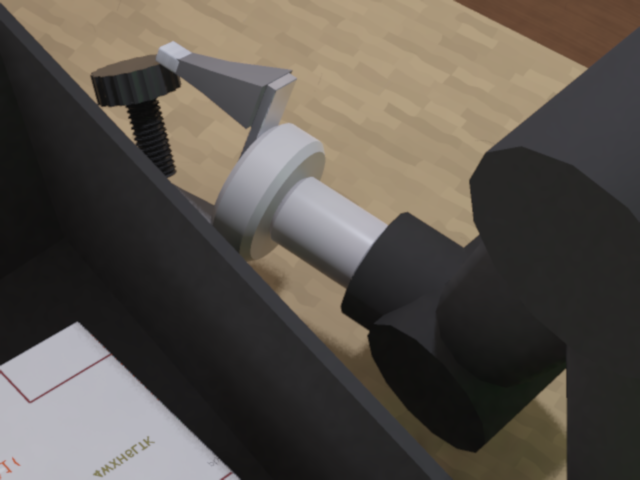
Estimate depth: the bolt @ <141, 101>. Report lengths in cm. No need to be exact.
69 cm
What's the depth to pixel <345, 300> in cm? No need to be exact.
66 cm
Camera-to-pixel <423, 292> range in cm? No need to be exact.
64 cm
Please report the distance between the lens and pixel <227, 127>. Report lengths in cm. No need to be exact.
86 cm
